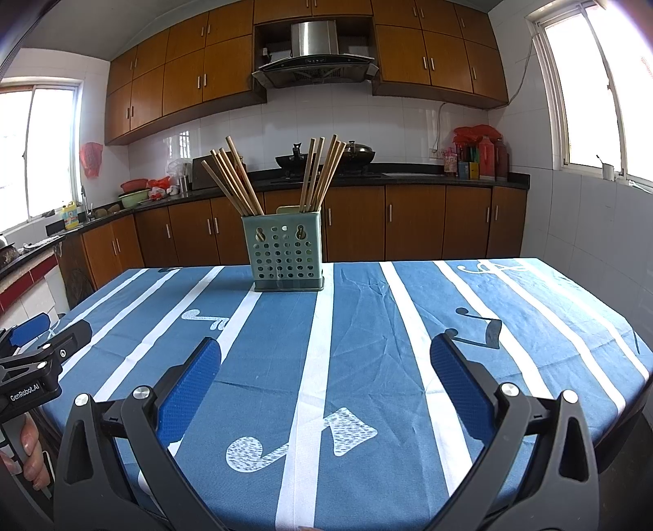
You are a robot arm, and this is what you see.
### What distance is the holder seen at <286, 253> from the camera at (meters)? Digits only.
0.43

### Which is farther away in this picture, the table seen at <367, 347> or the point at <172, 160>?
point at <172, 160>

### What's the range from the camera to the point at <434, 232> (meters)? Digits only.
1.57

